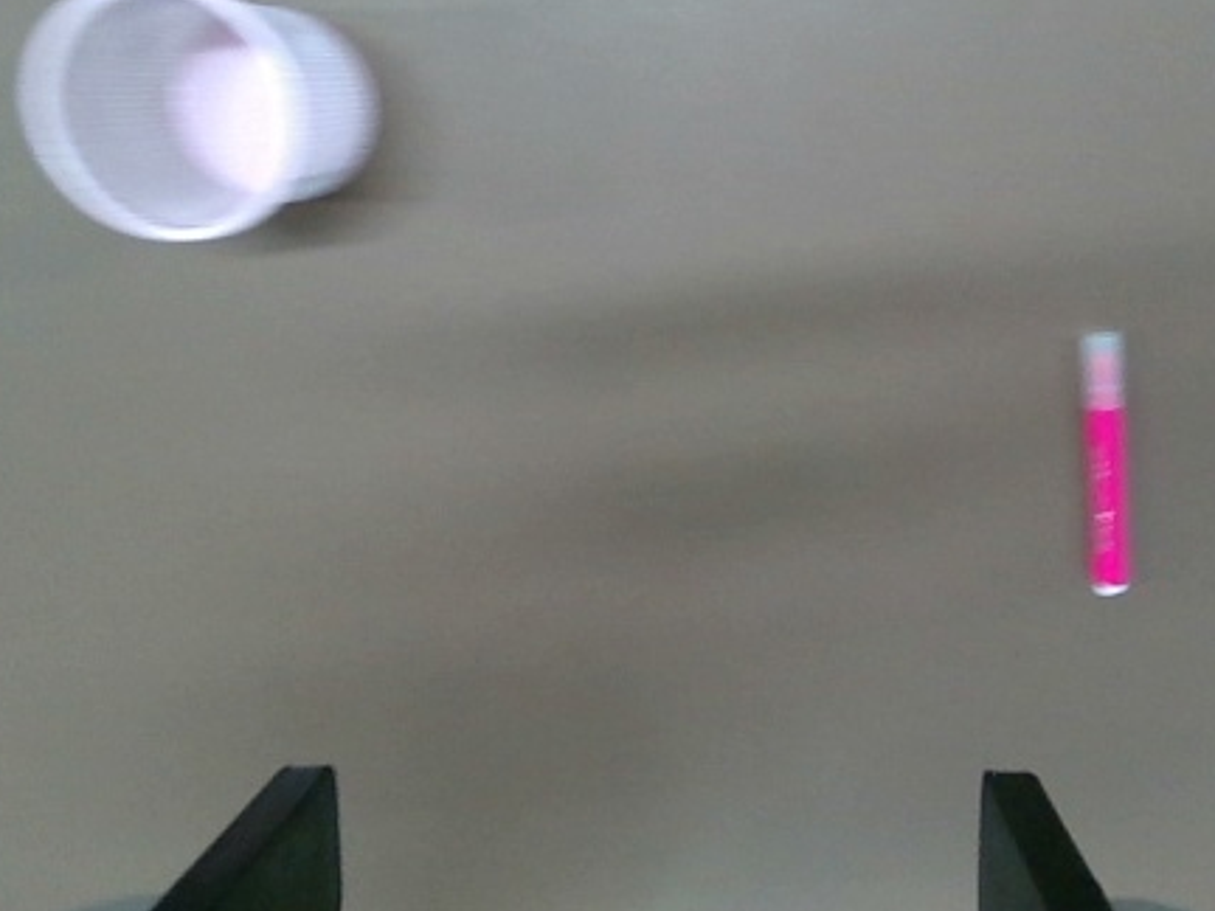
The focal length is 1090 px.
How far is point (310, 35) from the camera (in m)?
0.424
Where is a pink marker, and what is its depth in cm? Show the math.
Position in the image: (1101, 350)
Edge pixels: (1101, 332), (1111, 594)
Size in pixels = sqrt((1111 - 1101)**2 + (594 - 332)**2) = 262 px
True size ~ 13.3 cm
Depth = focal length * true size / size in pixels = 1090 * 13.3 / 262 = 55.3 cm
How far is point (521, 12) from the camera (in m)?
0.457
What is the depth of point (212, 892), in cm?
11.7
